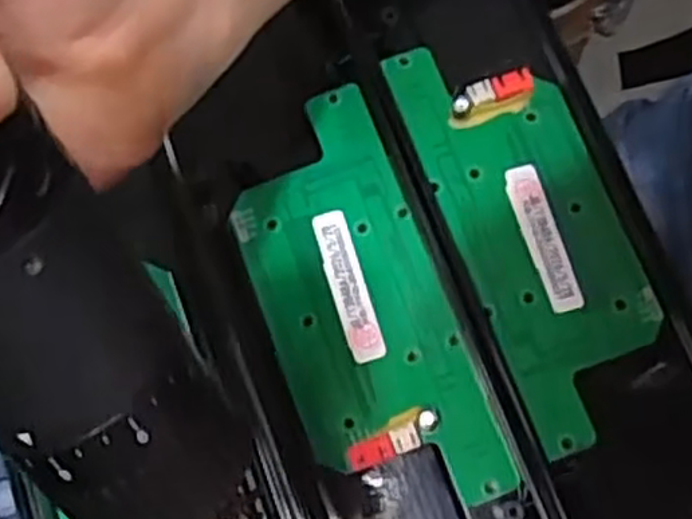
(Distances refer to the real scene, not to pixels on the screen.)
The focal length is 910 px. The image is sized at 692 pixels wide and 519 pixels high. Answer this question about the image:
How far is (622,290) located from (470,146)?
0.067 m

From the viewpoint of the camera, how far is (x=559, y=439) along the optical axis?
26.3 centimetres

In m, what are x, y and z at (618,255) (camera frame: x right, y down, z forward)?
(0.086, -0.001, 0.280)

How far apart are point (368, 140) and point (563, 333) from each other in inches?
3.47

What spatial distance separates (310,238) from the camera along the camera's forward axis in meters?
0.289

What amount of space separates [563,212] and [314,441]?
0.106m

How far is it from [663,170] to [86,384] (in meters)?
0.412

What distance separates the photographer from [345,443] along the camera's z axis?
27.0cm

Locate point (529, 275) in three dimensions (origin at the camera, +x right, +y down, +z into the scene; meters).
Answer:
(0.057, 0.005, 0.278)

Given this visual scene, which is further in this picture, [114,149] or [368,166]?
[368,166]

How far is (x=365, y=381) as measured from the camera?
27.5cm

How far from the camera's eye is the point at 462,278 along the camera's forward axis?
0.278 meters

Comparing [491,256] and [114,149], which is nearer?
[114,149]

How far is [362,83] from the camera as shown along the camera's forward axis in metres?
0.299

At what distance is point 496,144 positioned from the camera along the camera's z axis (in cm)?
29.3

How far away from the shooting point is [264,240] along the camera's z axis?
11.41 inches

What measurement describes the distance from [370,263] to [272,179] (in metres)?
0.043

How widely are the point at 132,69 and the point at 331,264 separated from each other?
0.145 meters

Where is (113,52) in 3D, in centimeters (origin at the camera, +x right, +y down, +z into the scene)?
(-3.6, -3.2, 14.3)

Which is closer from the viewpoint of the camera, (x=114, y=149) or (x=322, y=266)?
(x=114, y=149)

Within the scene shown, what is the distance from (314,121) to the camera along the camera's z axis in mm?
300
